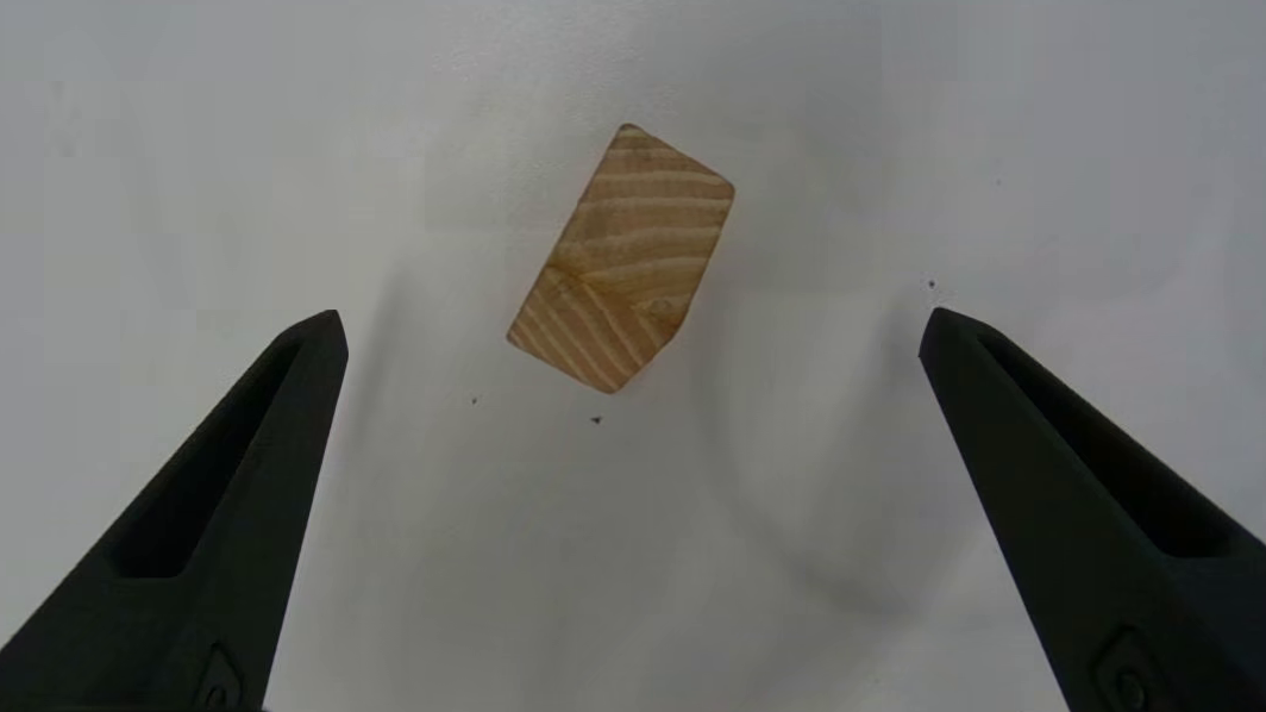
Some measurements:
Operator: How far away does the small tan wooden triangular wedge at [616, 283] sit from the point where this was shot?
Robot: 12.7 cm
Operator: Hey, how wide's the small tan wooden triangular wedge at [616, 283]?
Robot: 2.4 cm
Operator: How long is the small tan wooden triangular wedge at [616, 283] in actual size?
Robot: 4.7 cm
